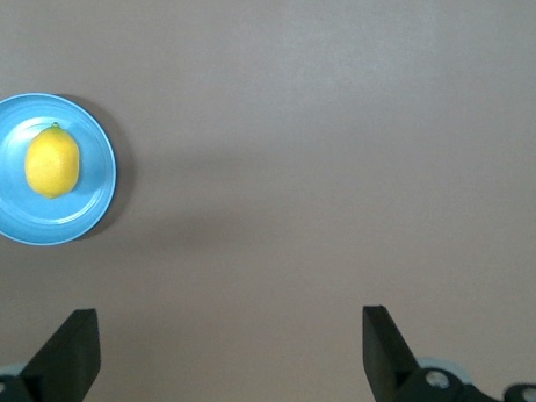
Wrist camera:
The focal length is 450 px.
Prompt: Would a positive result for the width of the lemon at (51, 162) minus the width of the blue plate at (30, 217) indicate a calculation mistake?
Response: yes

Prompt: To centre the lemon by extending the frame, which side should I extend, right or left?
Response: left

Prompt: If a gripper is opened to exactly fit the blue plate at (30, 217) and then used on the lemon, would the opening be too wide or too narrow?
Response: too wide

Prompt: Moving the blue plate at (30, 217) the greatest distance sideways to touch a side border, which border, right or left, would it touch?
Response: right

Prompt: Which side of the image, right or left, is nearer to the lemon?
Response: left

